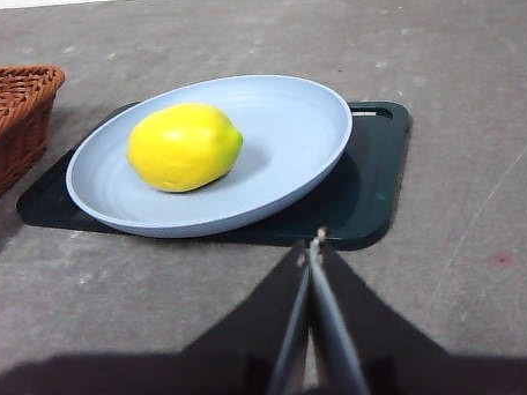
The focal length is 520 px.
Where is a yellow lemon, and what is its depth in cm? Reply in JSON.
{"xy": [184, 147], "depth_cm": 33.1}
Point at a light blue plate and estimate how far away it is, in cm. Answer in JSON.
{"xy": [291, 125], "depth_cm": 40.8}
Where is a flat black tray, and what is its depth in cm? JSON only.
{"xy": [377, 168], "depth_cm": 35.7}
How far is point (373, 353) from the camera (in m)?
0.078
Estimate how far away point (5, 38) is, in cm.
74.6
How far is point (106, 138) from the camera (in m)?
0.401
